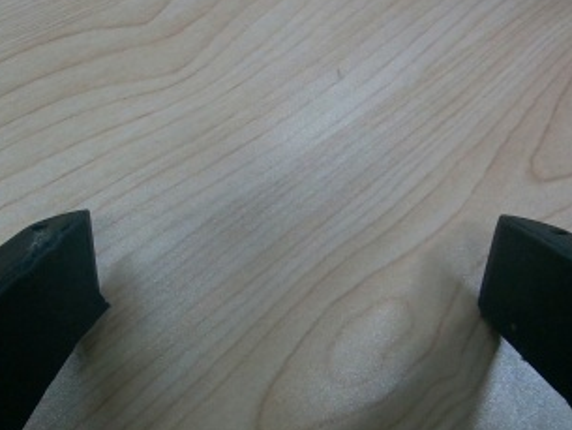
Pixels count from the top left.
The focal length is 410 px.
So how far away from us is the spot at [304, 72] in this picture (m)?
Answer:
Somewhere near 0.129m.
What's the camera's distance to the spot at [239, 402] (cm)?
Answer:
It's 8.7cm away.
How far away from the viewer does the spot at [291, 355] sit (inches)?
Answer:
It's roughly 3.6in from the lens.
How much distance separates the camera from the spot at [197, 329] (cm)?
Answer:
It's 9.3cm away.
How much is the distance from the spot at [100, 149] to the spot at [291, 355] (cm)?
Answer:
7.6cm or so.
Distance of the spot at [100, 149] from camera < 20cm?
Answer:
yep
